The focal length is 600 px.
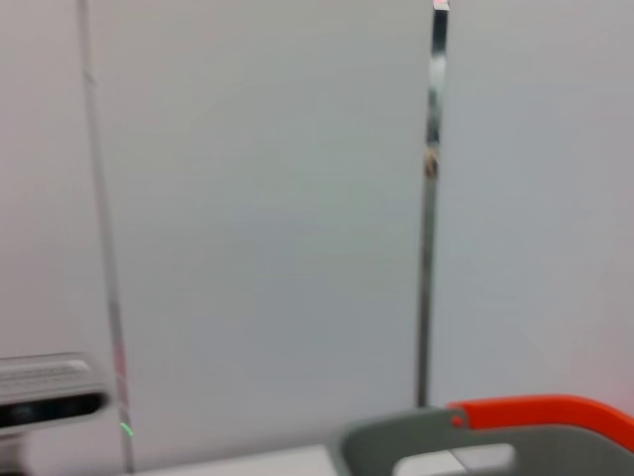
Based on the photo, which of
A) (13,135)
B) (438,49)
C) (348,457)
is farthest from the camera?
(438,49)

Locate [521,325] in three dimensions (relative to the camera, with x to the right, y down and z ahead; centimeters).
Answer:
(27.2, 11.6, 82.7)

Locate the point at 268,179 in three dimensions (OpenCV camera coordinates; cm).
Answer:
(-6.3, -7.1, 69.7)

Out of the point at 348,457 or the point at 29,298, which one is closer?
the point at 348,457

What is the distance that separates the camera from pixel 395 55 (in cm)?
69.1

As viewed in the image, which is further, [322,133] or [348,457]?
[322,133]

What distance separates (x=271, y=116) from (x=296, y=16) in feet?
0.36

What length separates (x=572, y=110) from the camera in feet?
2.47

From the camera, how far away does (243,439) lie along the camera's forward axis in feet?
2.57

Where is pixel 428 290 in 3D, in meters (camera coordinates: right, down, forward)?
(0.139, 0.065, 0.791)

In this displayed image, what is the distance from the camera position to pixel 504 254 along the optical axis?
2.600 feet

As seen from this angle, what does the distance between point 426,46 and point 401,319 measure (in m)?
0.34

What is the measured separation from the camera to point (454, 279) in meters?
0.79

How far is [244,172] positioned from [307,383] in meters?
0.29

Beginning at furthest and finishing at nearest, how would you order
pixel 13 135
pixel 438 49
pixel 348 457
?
pixel 438 49, pixel 13 135, pixel 348 457

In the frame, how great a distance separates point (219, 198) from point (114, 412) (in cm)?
28.7

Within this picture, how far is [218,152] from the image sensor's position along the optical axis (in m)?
0.67

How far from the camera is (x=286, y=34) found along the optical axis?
2.149ft

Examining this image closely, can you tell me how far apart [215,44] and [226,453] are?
50.4 centimetres

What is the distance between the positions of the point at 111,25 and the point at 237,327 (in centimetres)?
36.5

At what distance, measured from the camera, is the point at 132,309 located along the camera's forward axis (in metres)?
0.70

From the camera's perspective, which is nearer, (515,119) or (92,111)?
(92,111)

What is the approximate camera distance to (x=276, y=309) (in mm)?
746
